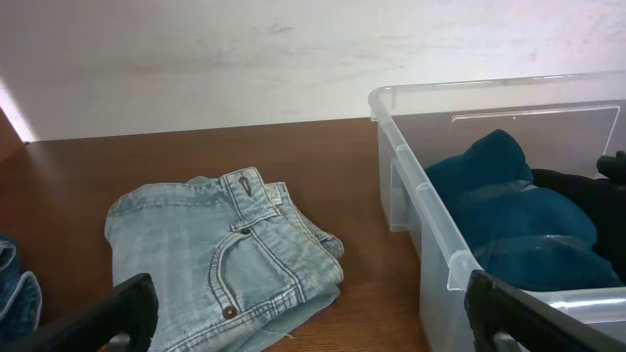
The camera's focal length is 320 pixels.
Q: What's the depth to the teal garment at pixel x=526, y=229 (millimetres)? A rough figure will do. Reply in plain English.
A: I'd estimate 250 millimetres.
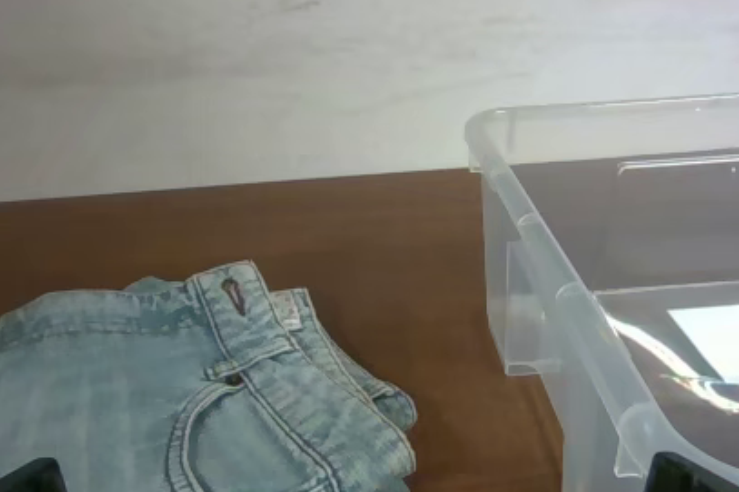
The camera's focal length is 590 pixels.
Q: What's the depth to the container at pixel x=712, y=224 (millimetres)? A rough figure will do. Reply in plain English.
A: I'd estimate 380 millimetres.
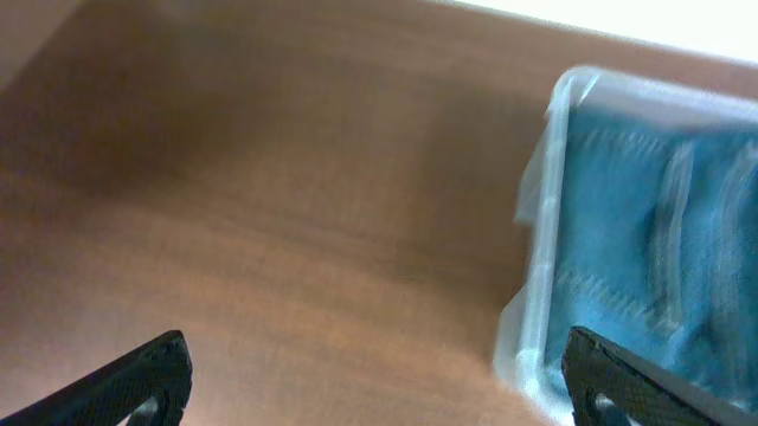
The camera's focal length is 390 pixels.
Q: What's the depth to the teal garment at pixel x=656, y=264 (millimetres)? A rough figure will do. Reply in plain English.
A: I'd estimate 272 millimetres.
